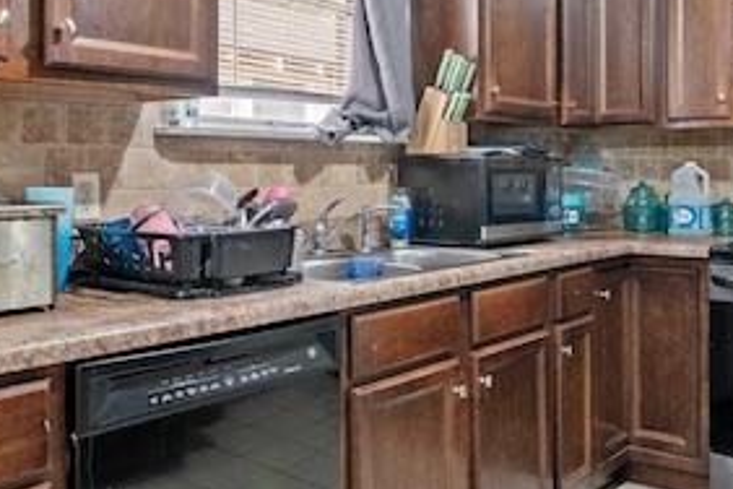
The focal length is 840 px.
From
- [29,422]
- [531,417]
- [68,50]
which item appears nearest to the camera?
[29,422]

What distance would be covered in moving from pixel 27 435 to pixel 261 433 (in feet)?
1.56

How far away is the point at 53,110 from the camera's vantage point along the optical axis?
208 cm

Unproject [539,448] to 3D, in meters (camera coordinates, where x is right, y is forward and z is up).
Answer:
(0.54, 2.61, -0.62)

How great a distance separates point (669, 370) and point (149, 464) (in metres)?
2.06

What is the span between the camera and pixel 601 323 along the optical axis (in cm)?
294

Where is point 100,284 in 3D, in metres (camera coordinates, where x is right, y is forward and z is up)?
(-0.59, 1.96, -0.08)

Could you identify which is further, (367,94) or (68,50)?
(367,94)

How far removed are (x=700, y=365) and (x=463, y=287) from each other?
116 centimetres

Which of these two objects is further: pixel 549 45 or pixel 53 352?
pixel 549 45

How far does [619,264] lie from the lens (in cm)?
300

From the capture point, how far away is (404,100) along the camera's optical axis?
2872mm

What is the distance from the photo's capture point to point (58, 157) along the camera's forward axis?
209cm

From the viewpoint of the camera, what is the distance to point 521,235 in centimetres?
286

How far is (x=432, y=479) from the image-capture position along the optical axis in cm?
219

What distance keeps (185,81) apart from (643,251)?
5.83 ft

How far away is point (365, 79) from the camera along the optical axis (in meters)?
2.77

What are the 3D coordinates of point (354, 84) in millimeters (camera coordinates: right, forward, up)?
(-32, 2757, 529)

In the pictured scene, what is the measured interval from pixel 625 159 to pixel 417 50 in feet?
4.29

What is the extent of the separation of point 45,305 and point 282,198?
637 millimetres

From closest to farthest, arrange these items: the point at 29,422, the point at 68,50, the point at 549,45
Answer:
1. the point at 29,422
2. the point at 68,50
3. the point at 549,45

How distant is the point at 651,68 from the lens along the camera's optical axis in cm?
333
